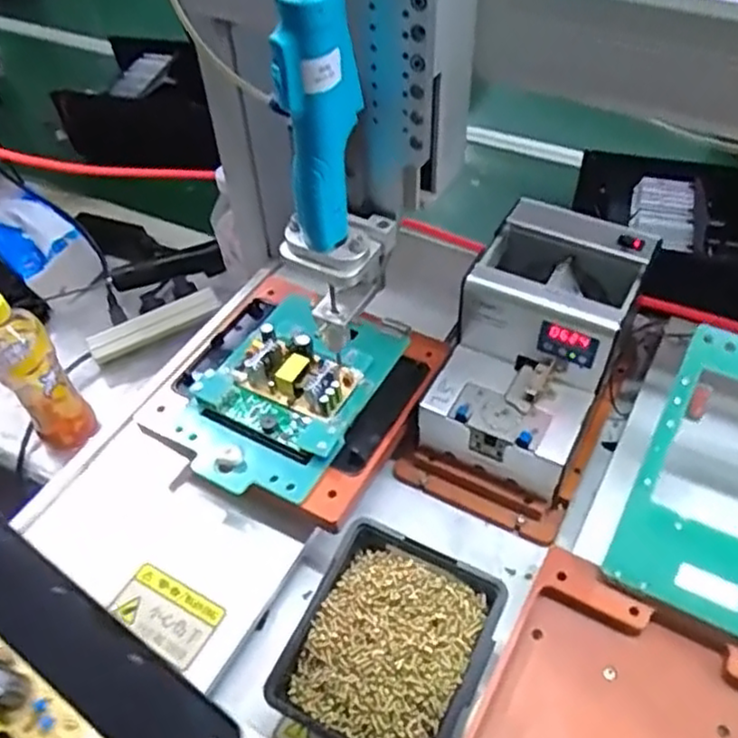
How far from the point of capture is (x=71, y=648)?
1.101 ft

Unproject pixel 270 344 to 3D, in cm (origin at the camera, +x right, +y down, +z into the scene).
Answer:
(-8.2, -2.1, 59.1)

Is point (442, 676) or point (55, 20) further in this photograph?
point (55, 20)

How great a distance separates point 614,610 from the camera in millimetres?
473

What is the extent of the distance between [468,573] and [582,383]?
0.176 meters

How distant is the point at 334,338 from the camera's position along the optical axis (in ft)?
1.852

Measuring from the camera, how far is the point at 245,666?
511 millimetres

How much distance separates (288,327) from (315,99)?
0.262m

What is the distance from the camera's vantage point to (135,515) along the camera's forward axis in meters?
0.659

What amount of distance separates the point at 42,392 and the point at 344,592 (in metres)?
0.423

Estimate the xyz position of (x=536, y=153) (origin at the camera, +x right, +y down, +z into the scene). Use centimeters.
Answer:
(27.0, -34.8, 114.0)

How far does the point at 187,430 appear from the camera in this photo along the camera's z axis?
56.2cm

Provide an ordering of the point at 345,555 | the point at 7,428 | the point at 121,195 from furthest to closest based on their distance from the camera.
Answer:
the point at 121,195 > the point at 7,428 > the point at 345,555

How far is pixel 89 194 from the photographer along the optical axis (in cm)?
114.8

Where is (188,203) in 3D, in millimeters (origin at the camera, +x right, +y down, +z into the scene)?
(-300, -276, 1176)

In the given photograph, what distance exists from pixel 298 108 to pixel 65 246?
636 millimetres

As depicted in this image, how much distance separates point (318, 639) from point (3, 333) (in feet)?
1.530

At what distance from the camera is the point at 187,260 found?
919mm

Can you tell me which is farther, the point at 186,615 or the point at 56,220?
the point at 56,220

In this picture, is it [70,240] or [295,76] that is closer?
[295,76]

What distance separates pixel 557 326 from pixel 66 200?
0.921 meters

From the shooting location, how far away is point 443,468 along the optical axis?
0.596 m

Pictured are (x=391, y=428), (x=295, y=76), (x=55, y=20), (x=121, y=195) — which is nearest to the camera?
(x=295, y=76)
